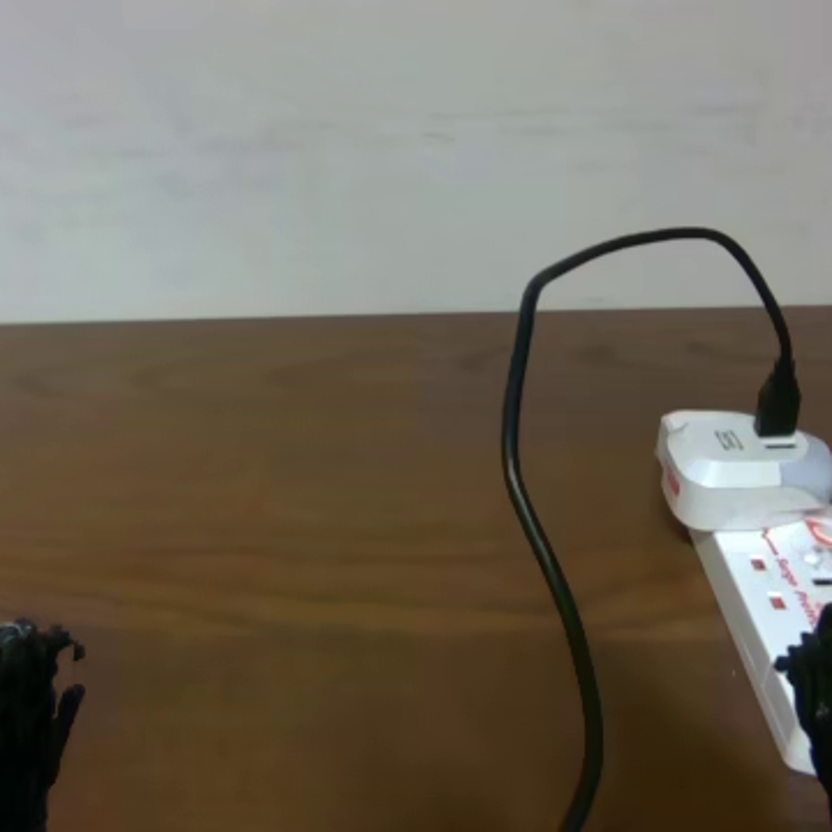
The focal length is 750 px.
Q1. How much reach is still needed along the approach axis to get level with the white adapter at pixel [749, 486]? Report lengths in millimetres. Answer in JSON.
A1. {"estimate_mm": 213}

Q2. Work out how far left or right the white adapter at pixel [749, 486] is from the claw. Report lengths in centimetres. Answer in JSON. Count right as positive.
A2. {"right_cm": 14.6}

